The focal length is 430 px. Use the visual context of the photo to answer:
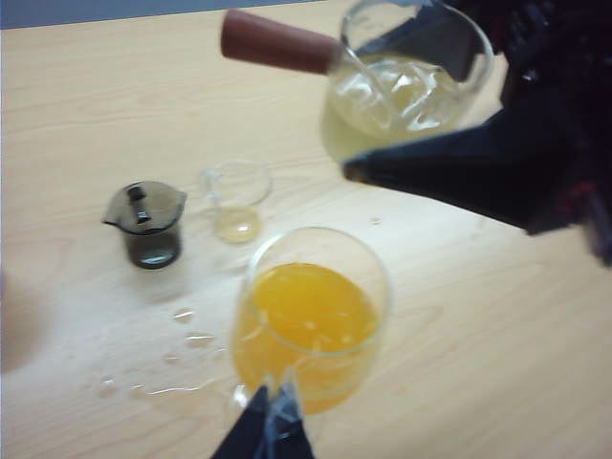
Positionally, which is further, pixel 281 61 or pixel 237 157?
pixel 237 157

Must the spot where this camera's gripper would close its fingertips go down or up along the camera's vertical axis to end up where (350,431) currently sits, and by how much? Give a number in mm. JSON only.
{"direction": "down", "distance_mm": 122}

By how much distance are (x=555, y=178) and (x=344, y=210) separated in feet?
1.087

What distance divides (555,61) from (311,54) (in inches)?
3.90

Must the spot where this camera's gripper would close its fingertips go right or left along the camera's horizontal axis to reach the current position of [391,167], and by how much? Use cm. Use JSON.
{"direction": "right", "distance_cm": 4.1}

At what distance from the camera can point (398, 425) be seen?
1.167 feet

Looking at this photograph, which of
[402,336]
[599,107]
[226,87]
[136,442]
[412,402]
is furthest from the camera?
[226,87]

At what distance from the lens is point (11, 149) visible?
461 mm

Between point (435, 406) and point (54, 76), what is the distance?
0.571m

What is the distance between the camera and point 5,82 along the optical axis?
1.707ft

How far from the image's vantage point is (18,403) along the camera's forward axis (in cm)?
31.9

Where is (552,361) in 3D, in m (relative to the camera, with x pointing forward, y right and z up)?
(0.416, 0.227, -0.125)

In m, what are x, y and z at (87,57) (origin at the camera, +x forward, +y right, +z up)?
(0.575, -0.299, 0.228)

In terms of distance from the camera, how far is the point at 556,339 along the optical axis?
43.1 centimetres

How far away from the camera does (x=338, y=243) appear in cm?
45.6

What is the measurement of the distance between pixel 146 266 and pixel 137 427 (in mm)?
137

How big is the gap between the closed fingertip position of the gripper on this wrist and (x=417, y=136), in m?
0.123

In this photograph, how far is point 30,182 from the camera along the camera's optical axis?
0.439 meters

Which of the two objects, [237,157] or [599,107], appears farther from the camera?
[237,157]

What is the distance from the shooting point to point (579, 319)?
45.0cm

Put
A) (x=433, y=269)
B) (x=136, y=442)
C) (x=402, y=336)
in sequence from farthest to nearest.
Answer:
(x=433, y=269) → (x=402, y=336) → (x=136, y=442)

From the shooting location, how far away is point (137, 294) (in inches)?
15.19

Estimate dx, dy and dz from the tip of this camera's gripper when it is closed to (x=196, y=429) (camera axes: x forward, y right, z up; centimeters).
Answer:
(23.3, -7.9, -11.2)

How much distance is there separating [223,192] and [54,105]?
23.3 cm

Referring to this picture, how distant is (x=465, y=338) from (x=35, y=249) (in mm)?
406

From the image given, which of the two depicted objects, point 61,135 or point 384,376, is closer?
point 384,376

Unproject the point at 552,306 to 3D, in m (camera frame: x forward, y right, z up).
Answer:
(0.455, 0.248, -0.079)
